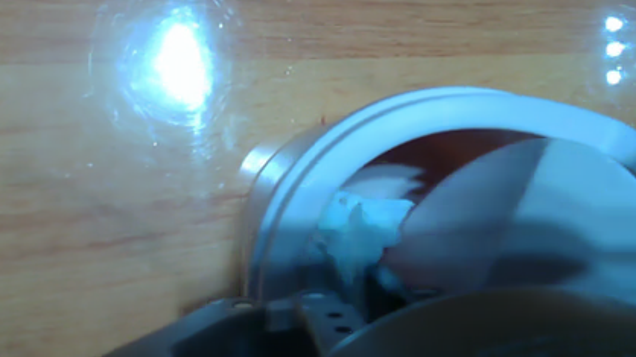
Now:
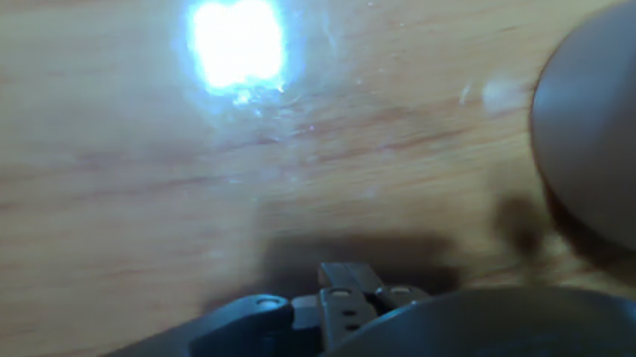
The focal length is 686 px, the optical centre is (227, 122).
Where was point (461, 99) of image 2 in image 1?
[168, 201]
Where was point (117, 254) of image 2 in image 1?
out of view
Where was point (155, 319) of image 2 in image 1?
out of view
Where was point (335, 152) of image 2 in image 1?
[34, 247]
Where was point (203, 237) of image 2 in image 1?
out of view
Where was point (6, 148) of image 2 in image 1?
out of view
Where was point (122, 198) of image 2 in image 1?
out of view
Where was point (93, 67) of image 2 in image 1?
out of view
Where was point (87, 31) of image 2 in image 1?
out of view
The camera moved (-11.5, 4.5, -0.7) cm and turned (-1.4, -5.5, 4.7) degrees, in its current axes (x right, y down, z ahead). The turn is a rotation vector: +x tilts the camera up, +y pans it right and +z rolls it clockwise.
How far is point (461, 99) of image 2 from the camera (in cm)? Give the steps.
In image 1: (168, 201)
Lens distortion: small
With the camera's turn undone = (168, 201) rotated by (1.4, 5.5, -4.7) degrees = (240, 186)
Disparity in x = 240 − 461 = -221 px
Pixels from centre = 240 − 227 = 13 px
Depth = (focal length × move right − pixels from centre × move ahead) ÷ disparity = (686 × (-11.5) − 13 × (-0.7)) ÷ (-221) = (-7889 − (-9.1)) ÷ (-221) = -7879.9 ÷ (-221) = 35.7 cm
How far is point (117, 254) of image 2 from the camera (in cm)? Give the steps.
In image 1: out of view, so can't triangulate
Estimated depth ≈ 36.7 cm
